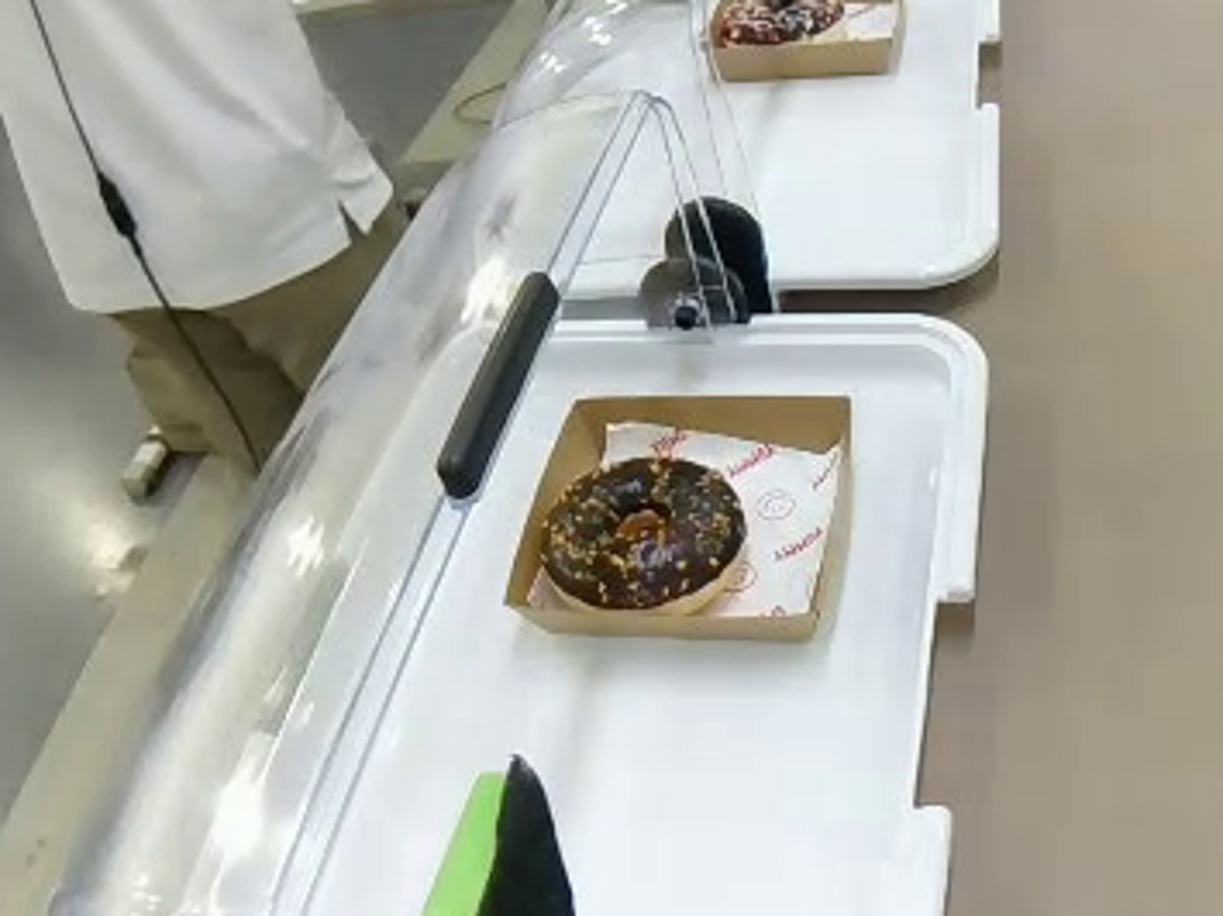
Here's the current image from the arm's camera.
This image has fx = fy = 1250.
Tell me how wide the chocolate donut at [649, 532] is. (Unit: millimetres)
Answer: Approx. 90 mm
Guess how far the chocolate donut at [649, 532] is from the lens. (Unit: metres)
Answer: Approx. 0.554 m
